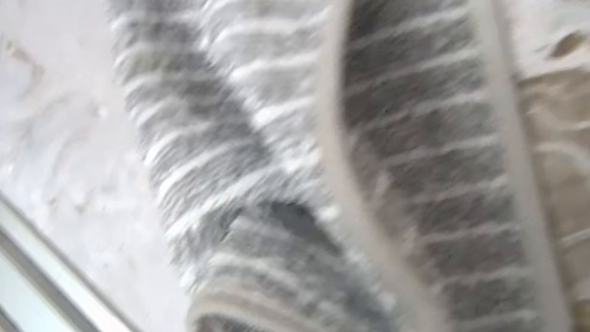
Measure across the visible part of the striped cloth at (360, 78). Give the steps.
True size ≈ 12.7 cm
Edge pixels: (138, 129), (504, 46)
Size in pixels = √((504 - 138)² + (129 - 46)²) = 375 px
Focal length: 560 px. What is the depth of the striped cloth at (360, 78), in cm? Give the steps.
Depth = focal length × true size / size in pixels = 560 × 12.7 / 375 = 19.0 cm
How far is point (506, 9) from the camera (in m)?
0.16
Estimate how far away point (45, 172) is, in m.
0.25
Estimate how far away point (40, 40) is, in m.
0.25
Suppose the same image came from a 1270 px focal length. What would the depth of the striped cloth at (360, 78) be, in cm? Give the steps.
Depth = focal length × true size / size in pixels = 1270 × 12.7 / 375 = 43.0 cm
